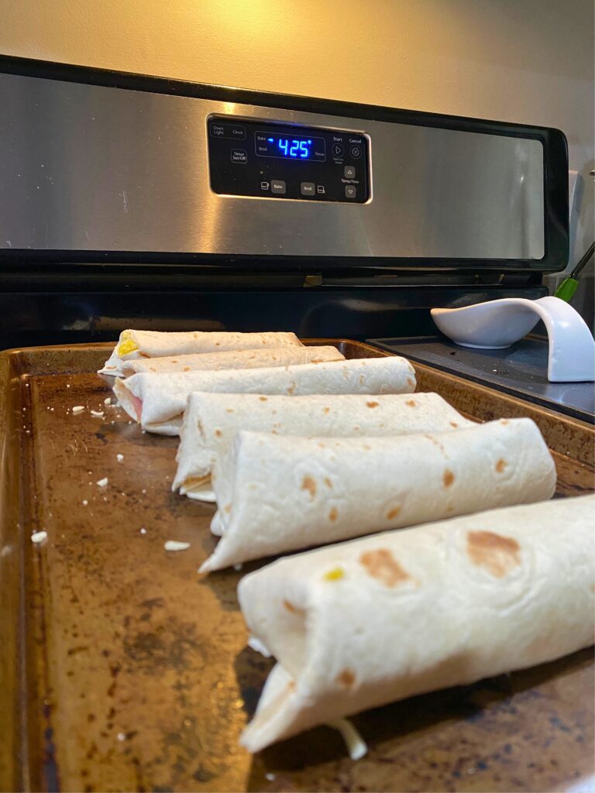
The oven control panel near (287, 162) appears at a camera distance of 0.969 m.
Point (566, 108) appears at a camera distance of 1.330 m.
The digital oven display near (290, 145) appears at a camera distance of 0.970 m.
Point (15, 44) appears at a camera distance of 0.961 m.
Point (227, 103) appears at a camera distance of 0.936 m.
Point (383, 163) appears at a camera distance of 1.020 m.
